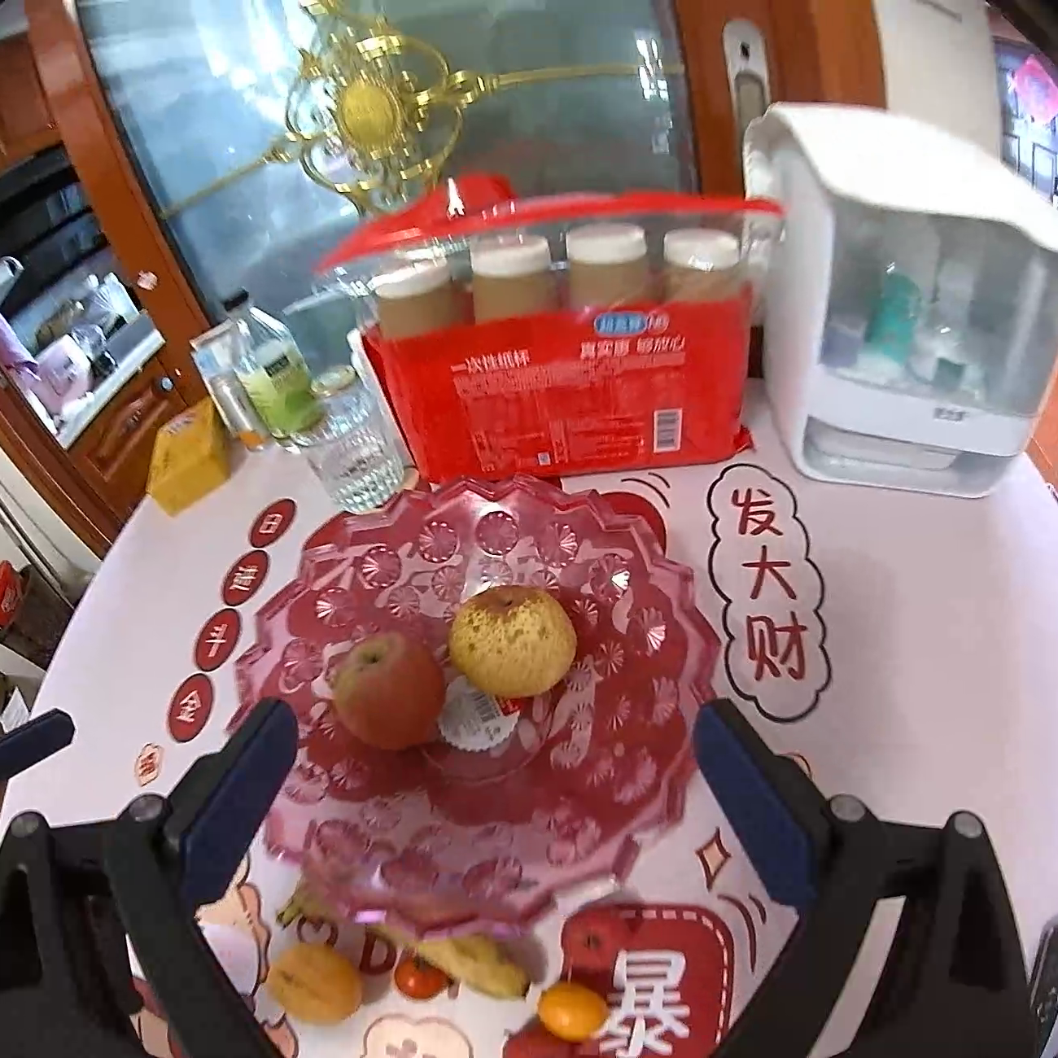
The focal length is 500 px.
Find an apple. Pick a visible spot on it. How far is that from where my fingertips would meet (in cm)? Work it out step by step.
Where the fingertips would meet: at (499, 696), depth ≈ 12.9 cm
Apple: at (386, 688), depth ≈ 26.6 cm
Forward = object depth − fingertip depth = 26.6 − 12.9 = 13.7 cm
Right of the fingertips ≈ -6.1 cm
Down from the fingertips ≈ 3.5 cm
Straight-line distance = √(forward² + right² + down²) = √(13.7² + (-6.1)² + 3.5²) = 15.4 cm
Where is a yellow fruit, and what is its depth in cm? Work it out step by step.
Location: (513, 640)
Opposite edges: (448, 642), (576, 642)
Span in the image = 576 − 448 = 128 px
Actual span ≈ 7.3 cm
Depth = focal length × actual span ÷ span in the image = 500 × 7.3 ÷ 128 = 28.5 cm
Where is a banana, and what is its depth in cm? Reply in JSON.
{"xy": [473, 960], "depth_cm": 18.8}
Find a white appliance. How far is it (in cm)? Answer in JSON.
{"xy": [907, 398], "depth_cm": 24.6}
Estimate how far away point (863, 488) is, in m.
0.341
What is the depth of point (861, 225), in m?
0.187
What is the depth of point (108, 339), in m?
1.082
